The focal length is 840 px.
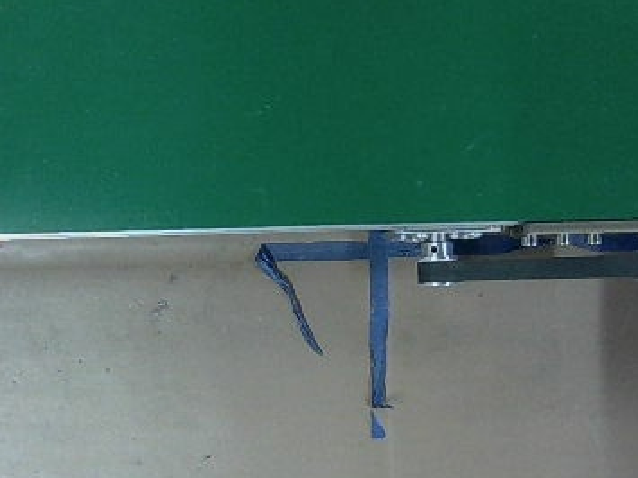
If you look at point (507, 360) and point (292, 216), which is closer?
point (292, 216)

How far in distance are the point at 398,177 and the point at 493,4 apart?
0.09 meters

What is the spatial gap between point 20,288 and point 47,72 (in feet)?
0.42

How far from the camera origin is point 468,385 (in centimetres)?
45.0

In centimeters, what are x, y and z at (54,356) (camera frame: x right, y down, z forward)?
(-14.4, 6.4, 44.7)

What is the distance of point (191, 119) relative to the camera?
0.38 meters

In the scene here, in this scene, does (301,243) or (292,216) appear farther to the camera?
(301,243)

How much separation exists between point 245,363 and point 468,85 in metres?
0.18

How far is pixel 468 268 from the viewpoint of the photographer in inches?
15.79

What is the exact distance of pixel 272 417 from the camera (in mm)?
447

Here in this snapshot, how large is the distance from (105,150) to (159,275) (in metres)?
0.09

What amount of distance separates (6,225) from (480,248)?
22.1 cm

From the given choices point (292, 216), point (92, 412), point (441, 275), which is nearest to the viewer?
point (292, 216)

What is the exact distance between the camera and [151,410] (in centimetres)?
44.6

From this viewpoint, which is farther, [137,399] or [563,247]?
[137,399]

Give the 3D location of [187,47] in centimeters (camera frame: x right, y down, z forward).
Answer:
(-6.0, -8.7, 38.6)

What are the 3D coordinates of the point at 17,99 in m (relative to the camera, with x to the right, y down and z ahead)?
(-0.138, -0.064, 0.382)

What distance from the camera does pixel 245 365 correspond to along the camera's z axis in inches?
17.66

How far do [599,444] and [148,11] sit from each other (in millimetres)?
319

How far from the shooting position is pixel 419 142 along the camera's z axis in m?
0.39

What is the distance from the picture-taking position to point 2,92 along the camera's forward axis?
382 millimetres

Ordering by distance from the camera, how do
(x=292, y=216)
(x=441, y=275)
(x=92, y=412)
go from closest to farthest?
(x=292, y=216), (x=441, y=275), (x=92, y=412)

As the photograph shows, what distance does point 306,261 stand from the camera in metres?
0.45
